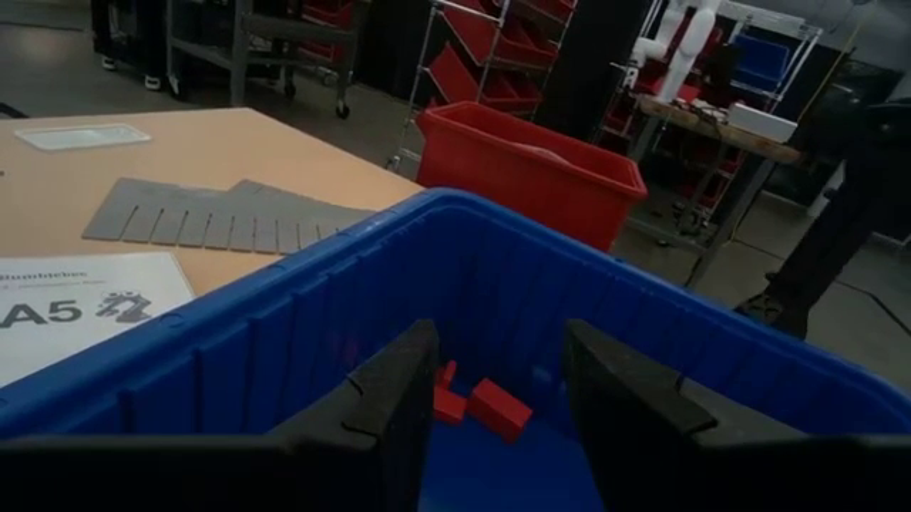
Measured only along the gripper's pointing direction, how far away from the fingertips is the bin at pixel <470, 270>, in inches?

around 13 in

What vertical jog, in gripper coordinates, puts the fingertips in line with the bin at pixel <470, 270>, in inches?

4 in down

